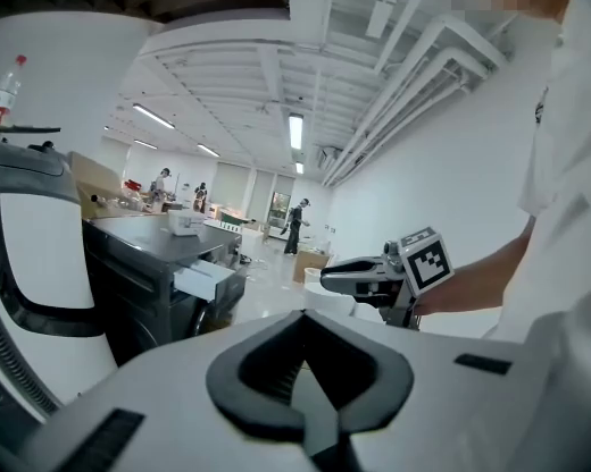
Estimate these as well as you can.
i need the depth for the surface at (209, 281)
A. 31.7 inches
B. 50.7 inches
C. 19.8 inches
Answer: C. 19.8 inches
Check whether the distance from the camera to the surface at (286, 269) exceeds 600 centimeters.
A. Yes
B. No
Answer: B. No
